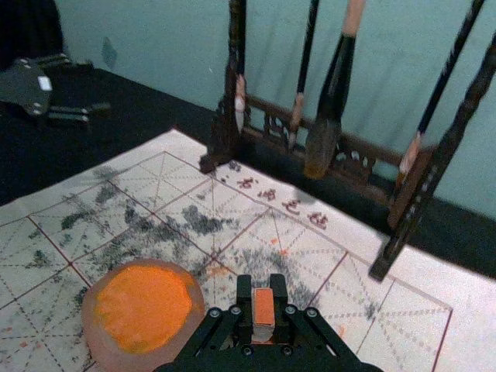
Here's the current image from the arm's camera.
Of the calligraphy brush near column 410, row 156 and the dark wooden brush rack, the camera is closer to the calligraphy brush.
